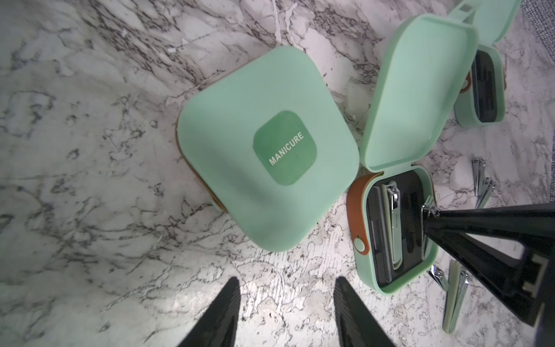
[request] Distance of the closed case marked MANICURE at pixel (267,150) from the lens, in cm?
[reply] 11.9
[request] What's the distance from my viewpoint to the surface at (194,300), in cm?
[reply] 12.6
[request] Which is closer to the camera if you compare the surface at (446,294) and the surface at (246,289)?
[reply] surface at (246,289)
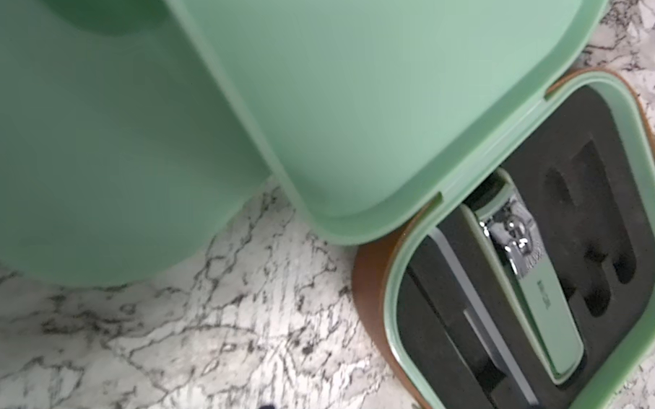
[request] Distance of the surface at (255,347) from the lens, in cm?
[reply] 13.2
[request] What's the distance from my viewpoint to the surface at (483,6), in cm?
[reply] 9.0
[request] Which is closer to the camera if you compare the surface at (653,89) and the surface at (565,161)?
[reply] surface at (565,161)
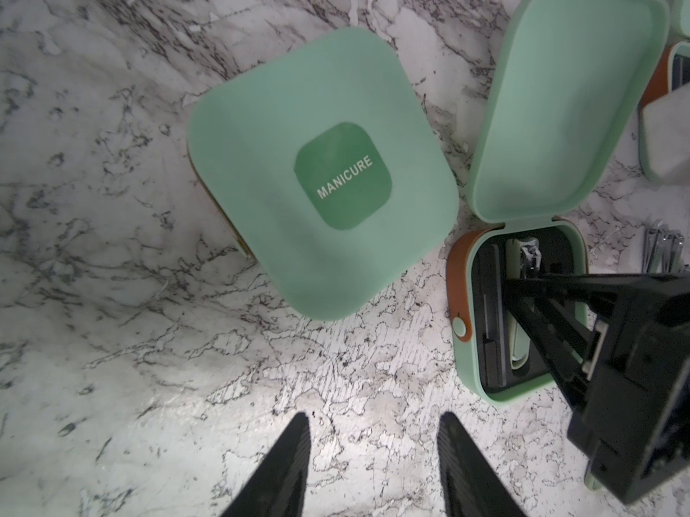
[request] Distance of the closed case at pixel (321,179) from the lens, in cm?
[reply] 12.8
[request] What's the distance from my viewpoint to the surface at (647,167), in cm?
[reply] 22.9
